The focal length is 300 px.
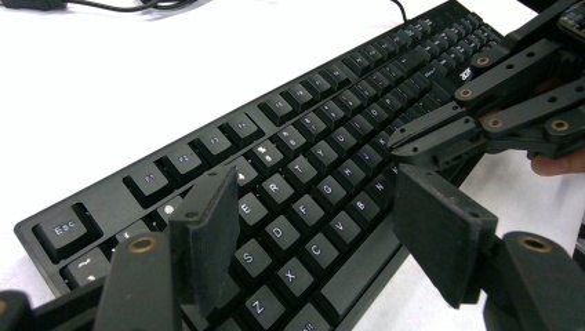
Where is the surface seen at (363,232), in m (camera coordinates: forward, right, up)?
(0.162, 0.038, -0.036)

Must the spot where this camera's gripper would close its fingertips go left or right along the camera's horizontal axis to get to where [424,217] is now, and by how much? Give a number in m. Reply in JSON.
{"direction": "right", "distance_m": 0.028}

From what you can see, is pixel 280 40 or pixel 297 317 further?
pixel 280 40

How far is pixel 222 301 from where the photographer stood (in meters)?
0.125

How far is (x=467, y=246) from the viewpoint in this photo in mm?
68

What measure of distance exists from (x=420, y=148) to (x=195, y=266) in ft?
0.441

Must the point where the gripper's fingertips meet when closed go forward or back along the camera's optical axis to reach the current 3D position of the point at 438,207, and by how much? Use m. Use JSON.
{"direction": "back", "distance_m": 0.035}

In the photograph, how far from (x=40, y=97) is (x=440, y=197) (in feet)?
0.697

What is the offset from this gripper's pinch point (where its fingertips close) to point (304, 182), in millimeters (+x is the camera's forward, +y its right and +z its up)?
(49, -3, -2)

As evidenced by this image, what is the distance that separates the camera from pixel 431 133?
0.164 m

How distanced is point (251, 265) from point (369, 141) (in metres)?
0.112

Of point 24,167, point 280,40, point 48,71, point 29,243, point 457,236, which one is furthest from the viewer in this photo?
point 280,40

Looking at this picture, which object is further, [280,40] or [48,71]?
[280,40]

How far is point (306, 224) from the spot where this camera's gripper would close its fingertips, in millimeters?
44

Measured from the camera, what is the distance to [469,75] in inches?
10.55

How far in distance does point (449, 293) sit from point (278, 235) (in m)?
0.083

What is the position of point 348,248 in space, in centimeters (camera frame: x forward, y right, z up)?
(15.5, 2.9, -4.3)

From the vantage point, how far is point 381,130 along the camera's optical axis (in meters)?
0.205

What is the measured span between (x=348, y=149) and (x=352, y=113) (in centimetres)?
3.2

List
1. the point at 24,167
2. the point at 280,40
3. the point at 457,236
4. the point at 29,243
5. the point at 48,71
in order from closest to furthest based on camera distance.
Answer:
the point at 457,236, the point at 29,243, the point at 24,167, the point at 48,71, the point at 280,40

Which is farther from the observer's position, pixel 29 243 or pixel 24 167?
pixel 24 167

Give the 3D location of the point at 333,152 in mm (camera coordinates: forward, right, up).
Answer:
(178, 24, 8)

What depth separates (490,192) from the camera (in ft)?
0.735

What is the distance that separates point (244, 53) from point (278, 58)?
0.087ft

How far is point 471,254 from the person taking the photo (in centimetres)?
6.8

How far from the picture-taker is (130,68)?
19.8cm

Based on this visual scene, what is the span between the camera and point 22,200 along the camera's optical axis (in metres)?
0.142
